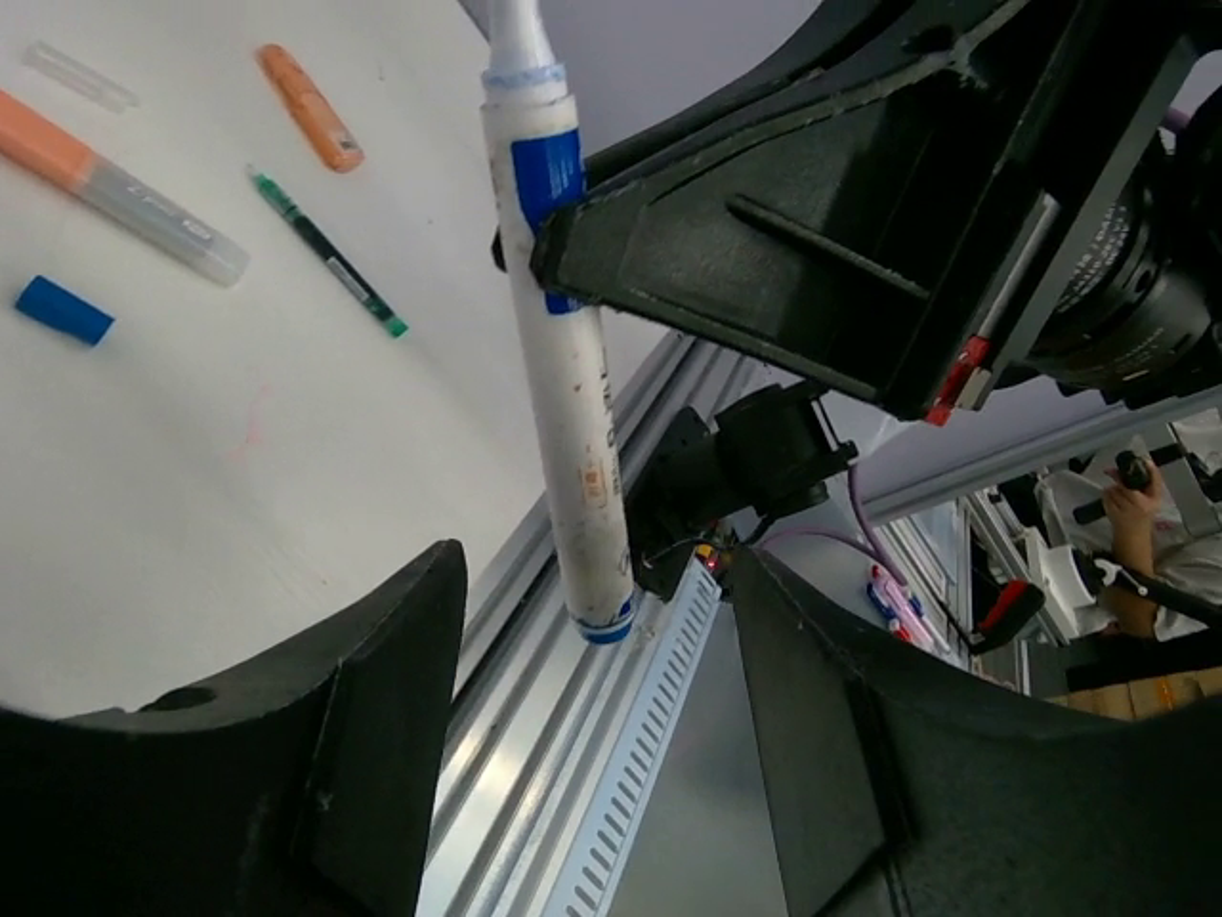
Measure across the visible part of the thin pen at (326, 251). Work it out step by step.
Physical size ~ 11.8 cm
Endpoints: (254, 173), (401, 333)
Size in the image = sqrt((401 - 254)**2 + (333 - 173)**2) = 217 px
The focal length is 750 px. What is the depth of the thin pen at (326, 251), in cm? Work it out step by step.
Depth = focal length * physical size / size in the image = 750 * 11.8 / 217 = 40.8 cm
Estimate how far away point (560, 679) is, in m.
0.444
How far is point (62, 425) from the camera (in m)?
0.297
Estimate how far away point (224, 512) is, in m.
0.332
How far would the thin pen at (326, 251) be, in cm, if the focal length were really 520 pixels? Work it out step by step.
Depth = focal length * physical size / size in the image = 520 * 11.8 / 217 = 28.3 cm
